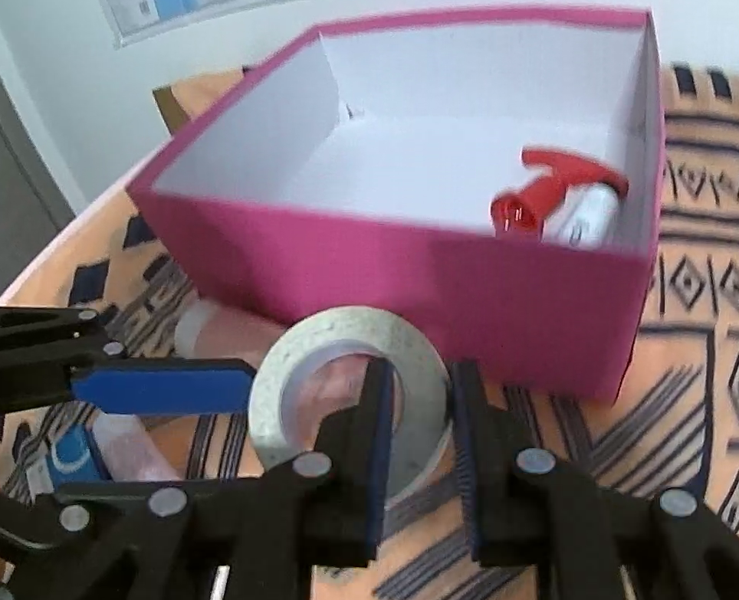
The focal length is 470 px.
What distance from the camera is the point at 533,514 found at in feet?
0.232

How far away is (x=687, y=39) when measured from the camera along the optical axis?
0.261 m

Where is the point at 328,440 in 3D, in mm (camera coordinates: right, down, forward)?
(-8, 27, 89)

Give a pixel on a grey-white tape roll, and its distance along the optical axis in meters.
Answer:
(347, 329), 0.134 meters

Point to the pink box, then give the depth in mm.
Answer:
(408, 264), 182 mm

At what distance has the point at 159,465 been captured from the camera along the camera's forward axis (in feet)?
0.719

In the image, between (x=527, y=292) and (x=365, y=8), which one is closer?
(x=527, y=292)

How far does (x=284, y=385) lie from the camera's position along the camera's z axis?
0.435 feet

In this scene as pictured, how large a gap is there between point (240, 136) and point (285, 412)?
0.892 ft

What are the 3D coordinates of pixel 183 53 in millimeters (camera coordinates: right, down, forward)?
(-280, -346, 578)

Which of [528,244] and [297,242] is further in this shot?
[297,242]

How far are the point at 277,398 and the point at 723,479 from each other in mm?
188

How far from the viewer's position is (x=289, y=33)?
46.6 cm

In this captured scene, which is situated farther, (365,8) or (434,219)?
(365,8)

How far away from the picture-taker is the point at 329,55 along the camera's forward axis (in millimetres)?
395

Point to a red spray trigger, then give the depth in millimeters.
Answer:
(546, 200), 268 millimeters

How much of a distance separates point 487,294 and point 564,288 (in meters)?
0.031

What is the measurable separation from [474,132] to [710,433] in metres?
0.293

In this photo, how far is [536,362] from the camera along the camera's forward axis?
0.197m

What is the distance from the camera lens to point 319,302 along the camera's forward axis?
243 mm
